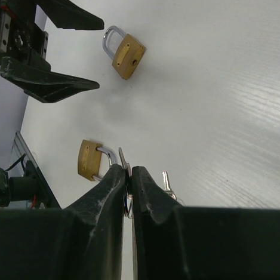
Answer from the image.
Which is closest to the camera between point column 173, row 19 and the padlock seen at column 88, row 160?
point column 173, row 19

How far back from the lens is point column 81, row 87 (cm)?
31.1 cm

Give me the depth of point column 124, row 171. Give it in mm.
127 mm

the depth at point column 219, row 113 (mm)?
250 mm

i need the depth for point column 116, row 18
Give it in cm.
40.9 cm

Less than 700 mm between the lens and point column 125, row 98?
yes

